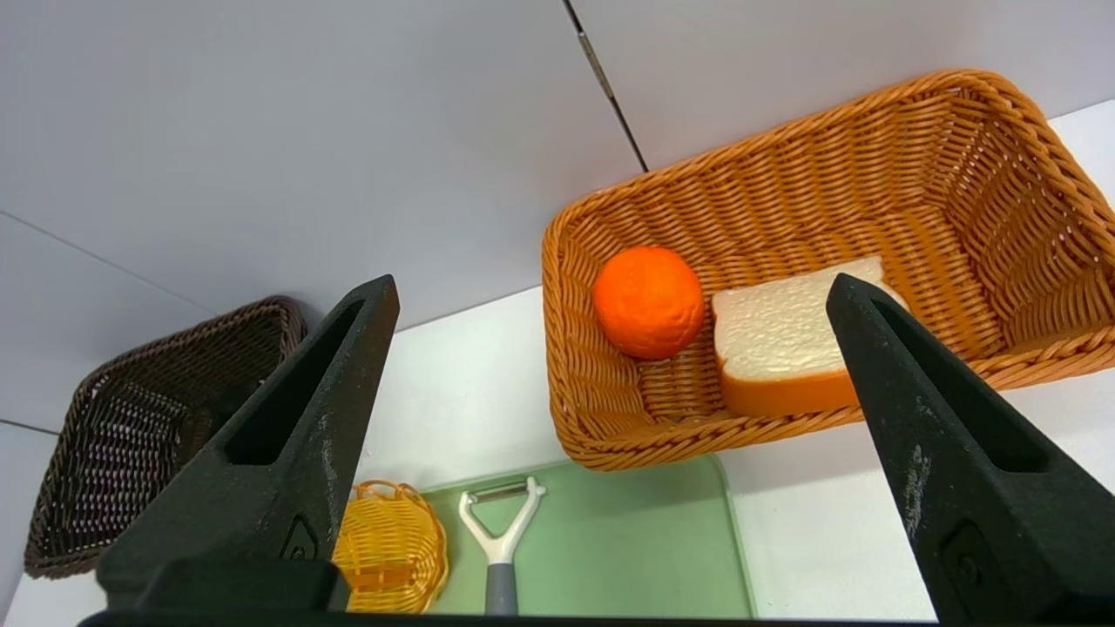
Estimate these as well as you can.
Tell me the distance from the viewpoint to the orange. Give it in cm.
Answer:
36.0cm.
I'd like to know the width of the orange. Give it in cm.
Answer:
7.2cm.
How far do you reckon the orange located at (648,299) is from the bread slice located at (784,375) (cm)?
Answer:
10.6cm.
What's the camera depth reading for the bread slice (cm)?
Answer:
27.9cm.
